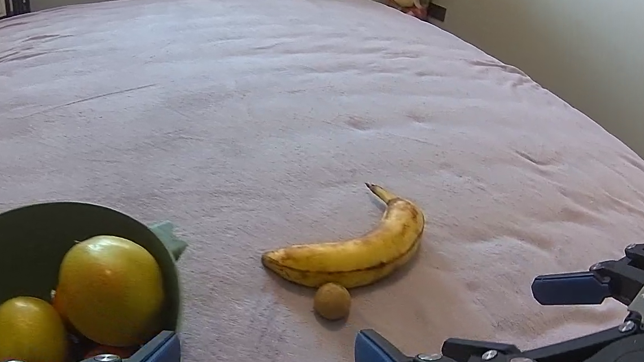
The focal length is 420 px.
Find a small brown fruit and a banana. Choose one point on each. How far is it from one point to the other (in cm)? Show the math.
Small brown fruit: at (332, 298), depth ≈ 30.5 cm
Banana: at (356, 262), depth ≈ 32.1 cm
Difference across the image ≈ 3.4 cm
Depth difference = 32.1 − 30.5 = 1.6 cm
Distance = √(difference across the image² + depth difference²) = √(3.4² + 1.6²) = 3.8 cm
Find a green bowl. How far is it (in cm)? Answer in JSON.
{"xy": [12, 254], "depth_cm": 27.6}
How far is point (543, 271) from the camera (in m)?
0.354
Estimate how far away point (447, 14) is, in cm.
205.9
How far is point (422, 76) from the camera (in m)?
0.758
